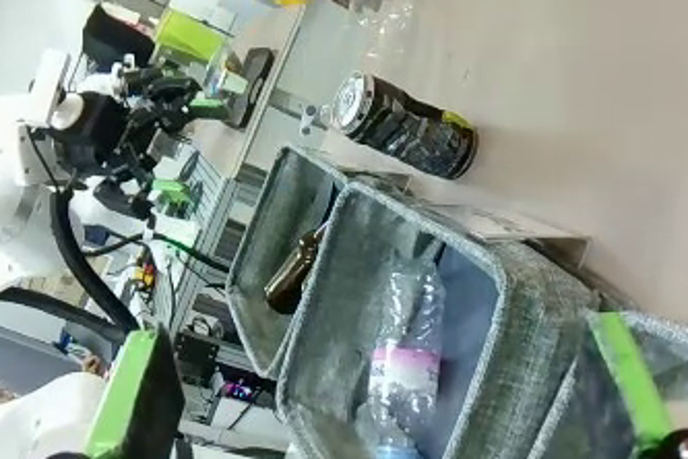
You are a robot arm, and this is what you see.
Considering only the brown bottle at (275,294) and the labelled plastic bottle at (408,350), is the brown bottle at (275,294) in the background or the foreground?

The background.

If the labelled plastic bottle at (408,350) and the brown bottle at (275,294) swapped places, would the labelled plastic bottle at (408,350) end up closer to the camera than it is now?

No.

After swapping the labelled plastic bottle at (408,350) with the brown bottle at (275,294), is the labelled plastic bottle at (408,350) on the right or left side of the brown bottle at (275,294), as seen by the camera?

Left.

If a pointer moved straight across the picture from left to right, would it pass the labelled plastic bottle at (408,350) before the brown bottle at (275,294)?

No.

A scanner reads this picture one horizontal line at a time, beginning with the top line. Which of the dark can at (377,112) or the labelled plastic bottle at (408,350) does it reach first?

The dark can.

